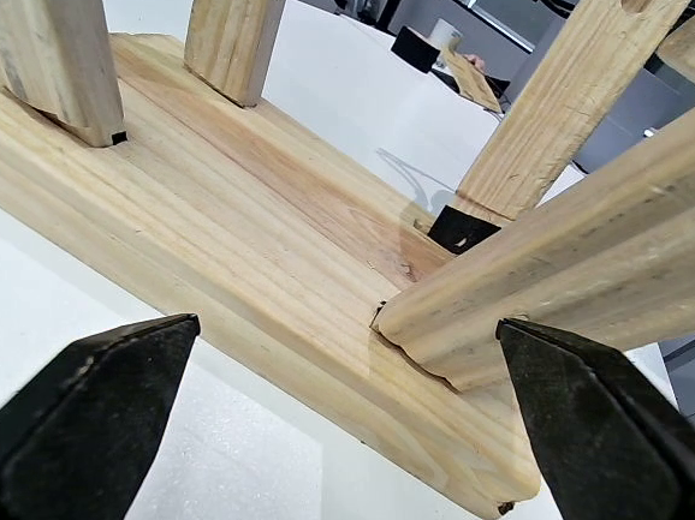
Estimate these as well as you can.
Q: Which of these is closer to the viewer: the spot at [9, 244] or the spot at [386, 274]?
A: spot at [9, 244]
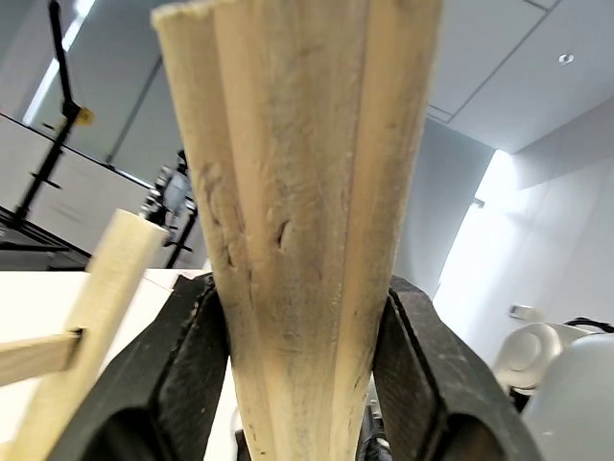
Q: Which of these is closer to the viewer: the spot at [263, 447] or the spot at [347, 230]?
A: spot at [347, 230]
